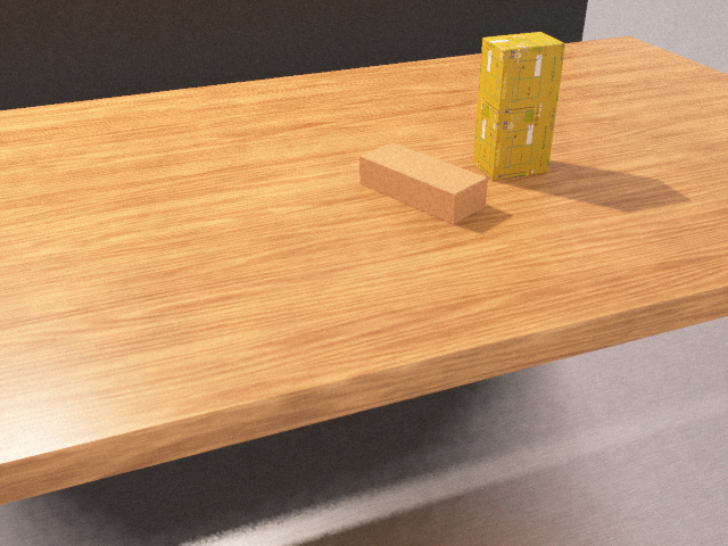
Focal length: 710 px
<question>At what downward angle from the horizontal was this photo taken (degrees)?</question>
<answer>33</answer>
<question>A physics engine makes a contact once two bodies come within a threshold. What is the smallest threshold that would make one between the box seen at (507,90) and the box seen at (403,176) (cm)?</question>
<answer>4.6</answer>
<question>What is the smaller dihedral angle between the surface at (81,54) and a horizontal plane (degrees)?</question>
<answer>90</answer>
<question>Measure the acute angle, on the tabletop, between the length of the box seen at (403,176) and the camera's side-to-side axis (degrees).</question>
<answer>46</answer>
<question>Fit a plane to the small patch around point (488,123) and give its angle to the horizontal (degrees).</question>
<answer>90</answer>
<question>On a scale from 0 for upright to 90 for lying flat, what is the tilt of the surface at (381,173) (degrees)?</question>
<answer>0</answer>
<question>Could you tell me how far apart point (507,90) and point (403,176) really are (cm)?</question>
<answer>11.8</answer>
